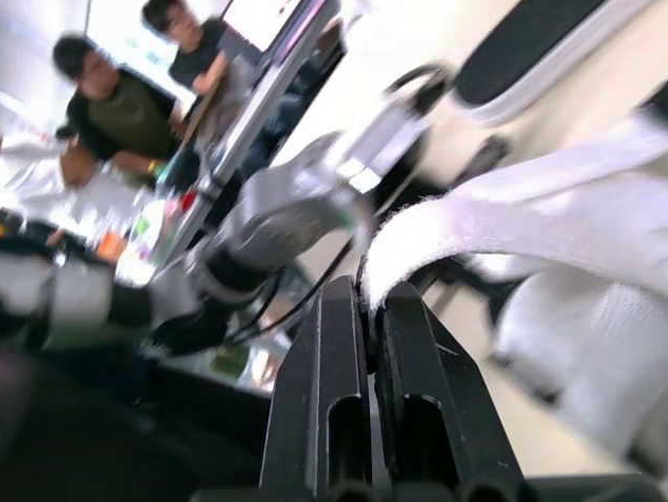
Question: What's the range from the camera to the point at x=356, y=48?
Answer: 28.2 in

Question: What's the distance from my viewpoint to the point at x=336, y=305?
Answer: 3.0 in

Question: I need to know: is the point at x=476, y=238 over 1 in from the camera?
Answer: Yes

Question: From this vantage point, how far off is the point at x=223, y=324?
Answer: 14.0 in

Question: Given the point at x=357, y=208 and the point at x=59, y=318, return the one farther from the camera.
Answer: The point at x=59, y=318

